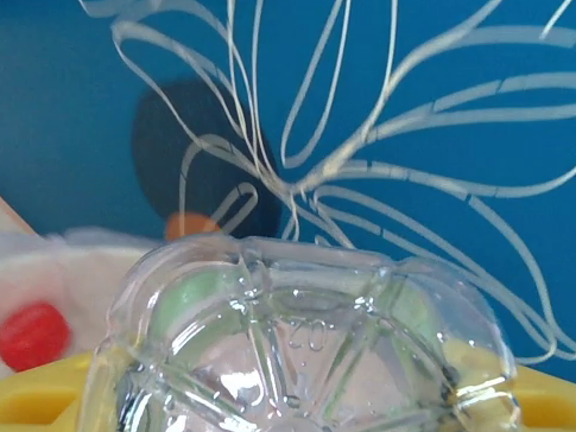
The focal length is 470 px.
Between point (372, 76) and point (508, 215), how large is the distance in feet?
0.245

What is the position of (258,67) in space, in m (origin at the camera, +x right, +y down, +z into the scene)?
(-0.013, -0.067, 0.208)

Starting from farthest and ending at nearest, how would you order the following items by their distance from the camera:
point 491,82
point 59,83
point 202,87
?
1. point 59,83
2. point 202,87
3. point 491,82

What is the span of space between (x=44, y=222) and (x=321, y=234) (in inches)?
10.50

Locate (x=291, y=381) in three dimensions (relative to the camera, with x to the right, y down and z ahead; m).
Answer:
(0.001, 0.026, 0.073)

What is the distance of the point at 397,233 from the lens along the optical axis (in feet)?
0.683

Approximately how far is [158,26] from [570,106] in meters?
0.183

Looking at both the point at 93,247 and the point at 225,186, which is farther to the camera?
the point at 225,186

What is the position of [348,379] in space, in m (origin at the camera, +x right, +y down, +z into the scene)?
(0.009, 0.026, 0.075)

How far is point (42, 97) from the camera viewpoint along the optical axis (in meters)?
0.307

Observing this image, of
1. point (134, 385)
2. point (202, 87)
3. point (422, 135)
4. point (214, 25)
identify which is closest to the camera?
point (134, 385)

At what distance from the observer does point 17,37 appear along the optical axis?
0.293 meters

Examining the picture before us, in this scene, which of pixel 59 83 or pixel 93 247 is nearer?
pixel 93 247

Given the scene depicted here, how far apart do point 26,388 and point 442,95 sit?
157mm

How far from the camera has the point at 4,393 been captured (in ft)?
0.225

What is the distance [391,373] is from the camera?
3.02 inches

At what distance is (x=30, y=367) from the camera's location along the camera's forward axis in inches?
8.30

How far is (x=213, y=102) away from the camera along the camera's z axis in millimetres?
230

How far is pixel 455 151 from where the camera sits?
17.9cm

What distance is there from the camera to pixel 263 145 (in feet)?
0.741

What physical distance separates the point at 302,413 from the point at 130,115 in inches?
9.23

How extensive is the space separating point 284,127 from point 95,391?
0.163 meters

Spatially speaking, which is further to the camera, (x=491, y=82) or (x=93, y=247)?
(x=93, y=247)
